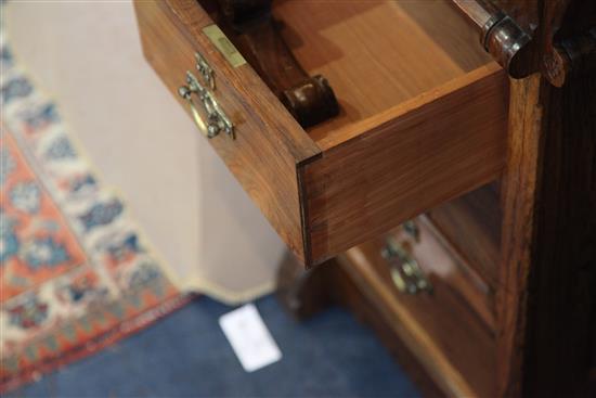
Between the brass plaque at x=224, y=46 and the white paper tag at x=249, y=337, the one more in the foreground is the brass plaque.
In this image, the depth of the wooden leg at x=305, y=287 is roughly 227 centimeters.
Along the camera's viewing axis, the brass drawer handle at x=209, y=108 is 159 centimeters out.
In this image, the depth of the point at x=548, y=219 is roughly 166 centimeters.
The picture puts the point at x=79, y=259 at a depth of 242 centimeters.
